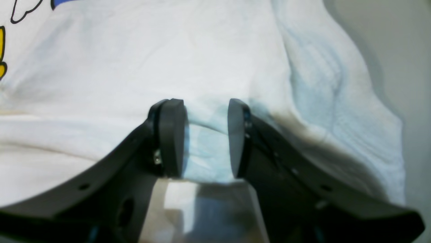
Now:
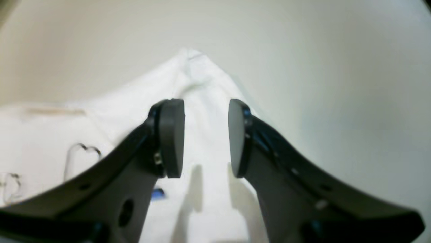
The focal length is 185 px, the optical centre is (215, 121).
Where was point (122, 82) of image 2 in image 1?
out of view
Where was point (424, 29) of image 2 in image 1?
out of view
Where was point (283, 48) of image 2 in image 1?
out of view
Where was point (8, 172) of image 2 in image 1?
out of view
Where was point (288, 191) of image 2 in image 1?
on the gripper
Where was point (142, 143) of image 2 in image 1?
on the gripper
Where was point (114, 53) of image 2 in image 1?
out of view
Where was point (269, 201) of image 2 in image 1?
on the gripper
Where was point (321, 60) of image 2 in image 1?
out of view
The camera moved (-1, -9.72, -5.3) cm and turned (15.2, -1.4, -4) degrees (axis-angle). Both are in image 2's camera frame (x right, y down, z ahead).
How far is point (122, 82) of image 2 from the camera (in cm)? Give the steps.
In image 1: out of view, so can't triangulate
Depth ≈ 27.2 cm
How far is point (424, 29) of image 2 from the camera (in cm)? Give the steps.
In image 1: out of view, so can't triangulate
Depth ≈ 28.7 cm
